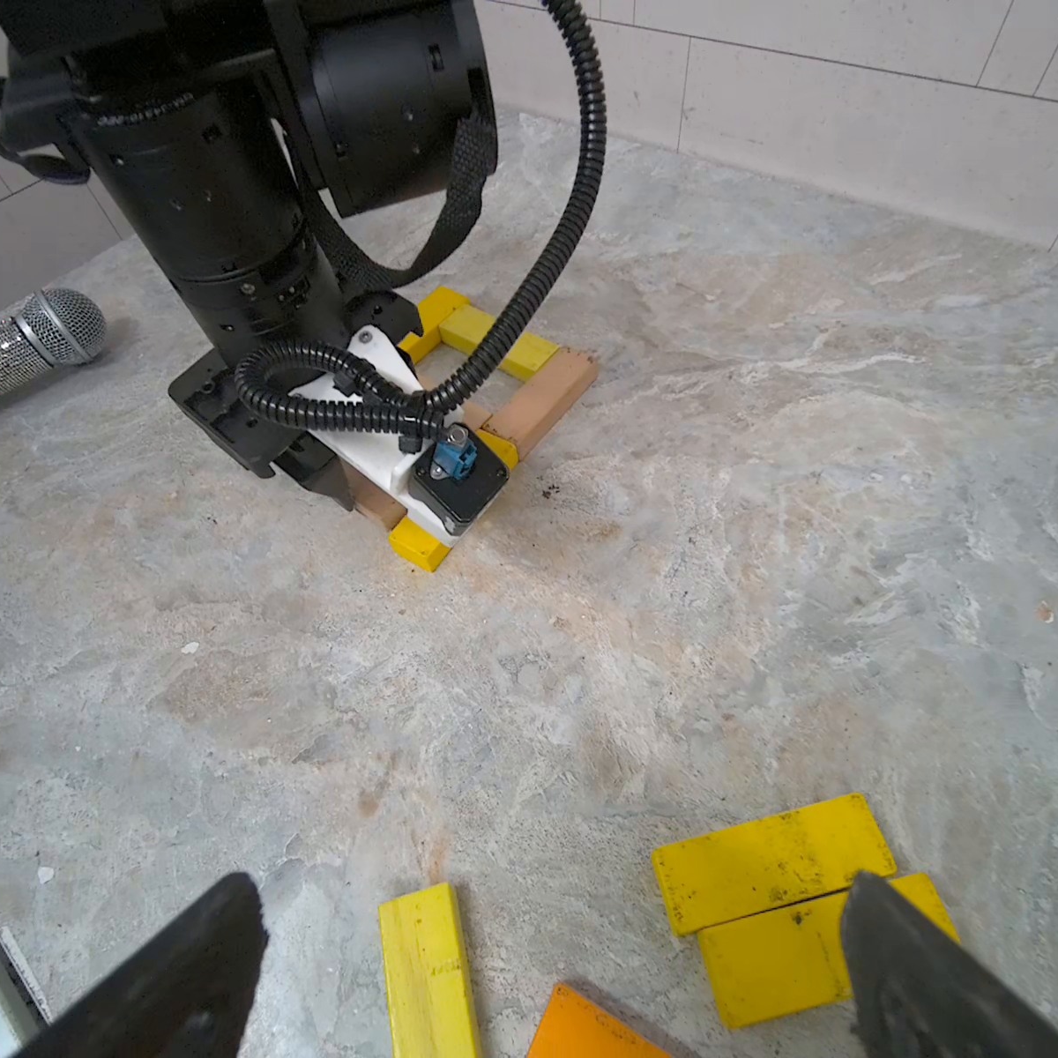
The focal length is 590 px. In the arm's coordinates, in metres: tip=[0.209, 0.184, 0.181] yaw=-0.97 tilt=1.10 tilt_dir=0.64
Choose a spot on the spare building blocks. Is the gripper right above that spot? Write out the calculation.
Spare building blocks: pixel (776, 866)
Spot straight below the gripper: (578, 977)
Gap right in the picture ≈ 0.080 m
Gap up in the picture ≈ 0.034 m
Picture right, in the arm's axes = (cos(yaw), sin(yaw)) = (cos(-0.97), sin(-0.97)) = (0.565, -0.825)
Picture up, in the arm's axes = (-sin(yaw), cos(yaw)) = (0.825, 0.565)
Move = gap right * picture right + gap up * picture up = 0.080 * (0.565, -0.825) + 0.034 * (0.825, 0.565) = (0.073, -0.047) m
New position = tip + move = (0.209, 0.184) + (0.073, -0.047) = (0.282, 0.137) m
Length of the move = sqrt(0.073^2 + (-0.047)^2) = 0.087 m
Lined up (within 0.02 m)? 0.087 >= 0.02, so no
